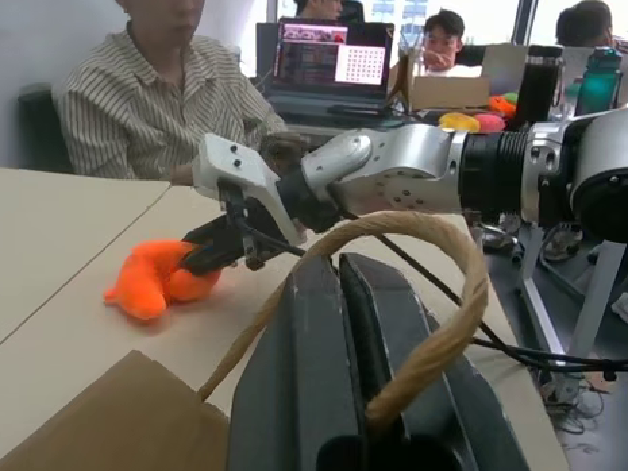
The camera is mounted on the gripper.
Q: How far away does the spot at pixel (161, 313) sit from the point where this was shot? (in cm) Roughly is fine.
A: 48 cm.
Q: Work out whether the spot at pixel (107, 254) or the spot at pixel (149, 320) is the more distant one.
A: The spot at pixel (107, 254).
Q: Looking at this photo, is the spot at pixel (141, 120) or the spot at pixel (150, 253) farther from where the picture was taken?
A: The spot at pixel (141, 120).
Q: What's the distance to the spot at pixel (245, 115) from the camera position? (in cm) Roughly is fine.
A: 114 cm.
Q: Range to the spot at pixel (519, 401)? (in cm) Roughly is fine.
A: 39 cm.
